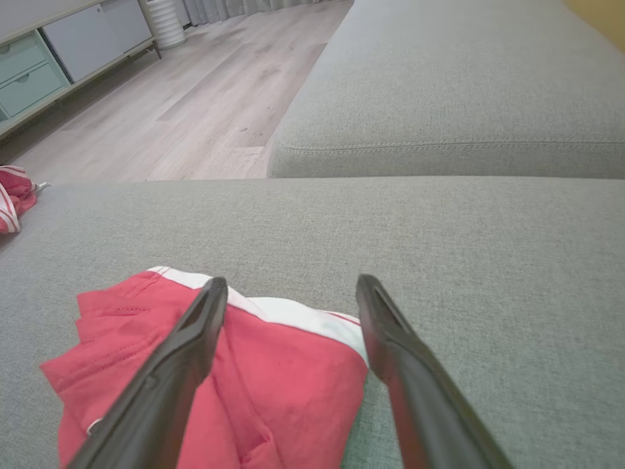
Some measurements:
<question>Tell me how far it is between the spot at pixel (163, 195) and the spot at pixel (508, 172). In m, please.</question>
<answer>0.430m</answer>
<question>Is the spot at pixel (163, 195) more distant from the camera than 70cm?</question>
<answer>nope</answer>
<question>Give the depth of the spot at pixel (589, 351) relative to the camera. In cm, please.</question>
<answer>17.3cm</answer>
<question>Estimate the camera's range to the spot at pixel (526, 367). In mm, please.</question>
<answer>170mm</answer>
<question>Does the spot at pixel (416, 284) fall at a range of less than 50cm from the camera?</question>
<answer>yep</answer>
